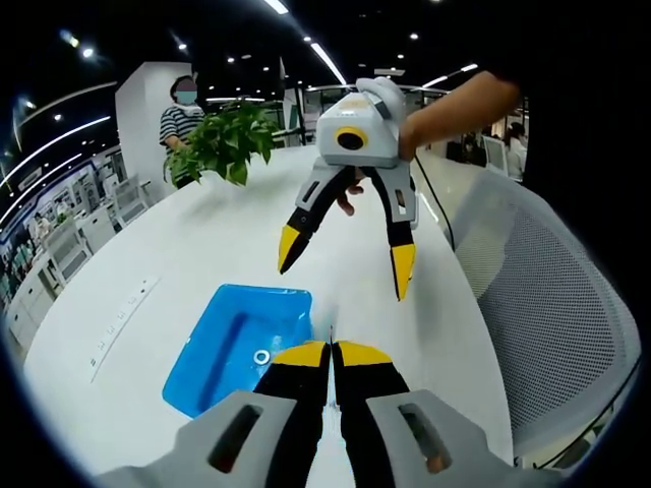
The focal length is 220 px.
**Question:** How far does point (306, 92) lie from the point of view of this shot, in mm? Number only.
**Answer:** 4944

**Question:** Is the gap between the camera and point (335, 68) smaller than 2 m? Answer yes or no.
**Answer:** No.

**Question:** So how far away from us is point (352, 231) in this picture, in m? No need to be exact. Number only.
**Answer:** 0.44

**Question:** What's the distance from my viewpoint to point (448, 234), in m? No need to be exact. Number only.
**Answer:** 0.41

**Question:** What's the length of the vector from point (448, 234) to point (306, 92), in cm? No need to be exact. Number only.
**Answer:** 633

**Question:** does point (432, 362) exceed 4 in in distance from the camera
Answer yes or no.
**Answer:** Yes.

